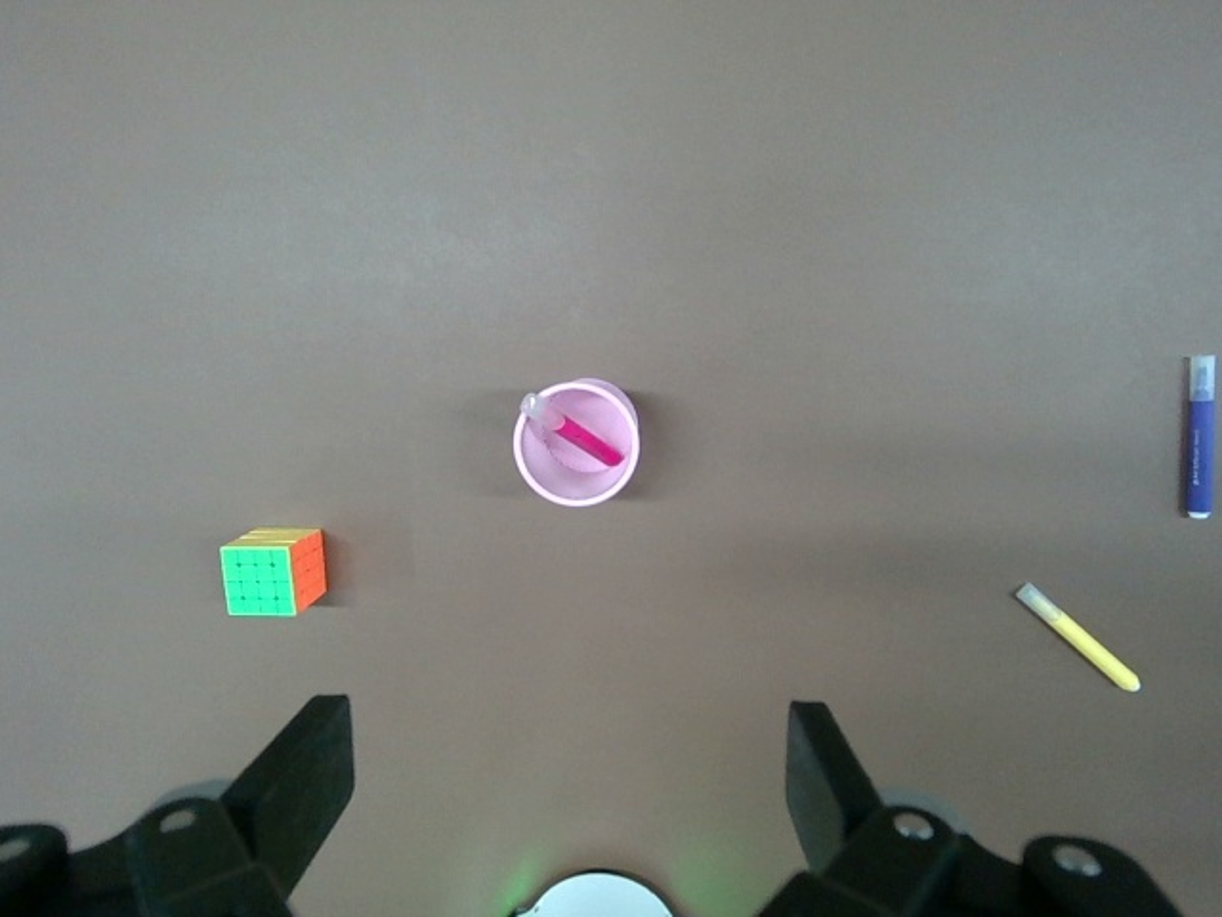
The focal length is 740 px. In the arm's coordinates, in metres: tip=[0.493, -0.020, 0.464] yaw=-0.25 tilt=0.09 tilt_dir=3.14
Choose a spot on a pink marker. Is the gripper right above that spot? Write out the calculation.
Pink marker: at (537, 409)
Where the gripper would land: (654, 478)
Offset right in the picture ≈ -0.077 m
Offset up in the picture ≈ 0.064 m
Picture right, in the arm's axes = (cos(yaw), sin(yaw)) = (cos(-0.25), sin(-0.25)) = (0.969, -0.247)
Picture up, in the arm's axes = (-sin(yaw), cos(yaw)) = (0.247, 0.969)
Move = offset right * picture right + offset up * picture up = -0.077 * (0.969, -0.247) + 0.064 * (0.247, 0.969) = (-0.059, 0.081) m
Goal = tip + move = (0.493, -0.020) + (-0.059, 0.081) = (0.434, 0.061) m
Distance to move = sqrt((-0.059)^2 + 0.081^2) = 0.100 m
Lined up (within 0.02 m)? 0.100 >= 0.02, so no
